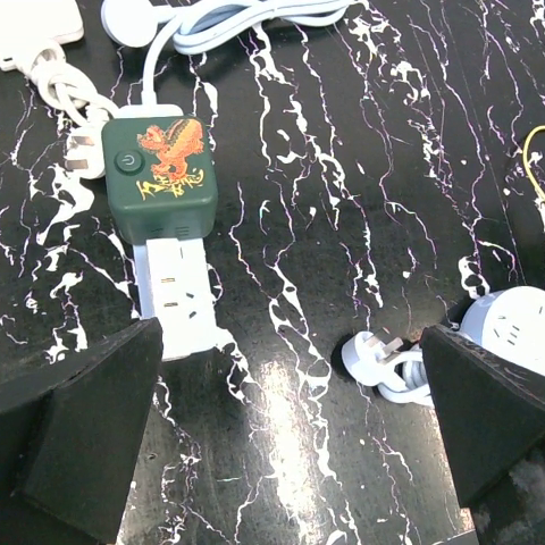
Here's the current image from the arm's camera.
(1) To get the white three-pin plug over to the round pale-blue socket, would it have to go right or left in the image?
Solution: right
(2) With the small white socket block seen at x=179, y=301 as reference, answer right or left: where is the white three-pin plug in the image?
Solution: right
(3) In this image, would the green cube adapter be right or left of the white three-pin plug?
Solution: left
